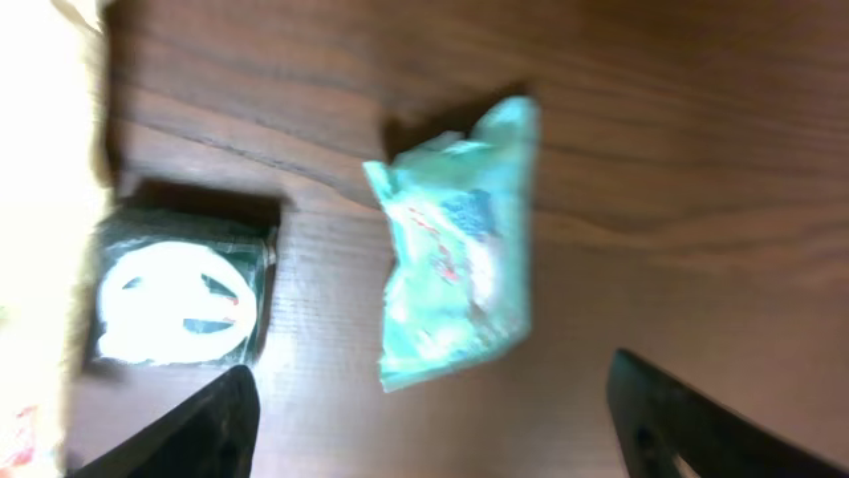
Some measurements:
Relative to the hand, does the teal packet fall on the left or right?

right

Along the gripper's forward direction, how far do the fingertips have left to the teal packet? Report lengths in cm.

8.0

